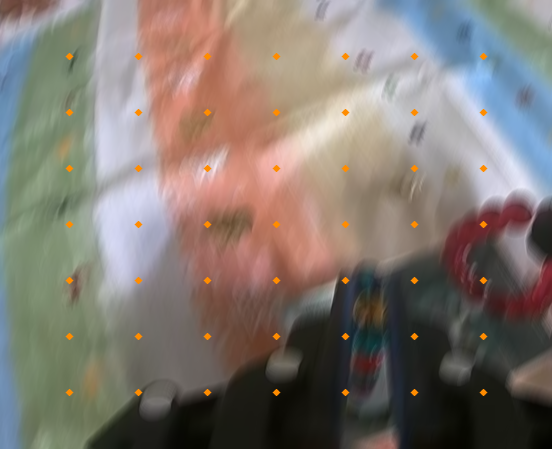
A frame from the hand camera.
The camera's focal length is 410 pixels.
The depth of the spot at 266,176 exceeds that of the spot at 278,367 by 26.4 centimetres.
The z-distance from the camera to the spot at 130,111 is 40.5 centimetres.
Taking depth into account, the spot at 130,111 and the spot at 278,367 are 38.8 centimetres apart.
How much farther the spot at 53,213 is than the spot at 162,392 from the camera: 26.6 centimetres.
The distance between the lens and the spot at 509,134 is 34.0 centimetres.
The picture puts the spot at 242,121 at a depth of 38.1 centimetres.
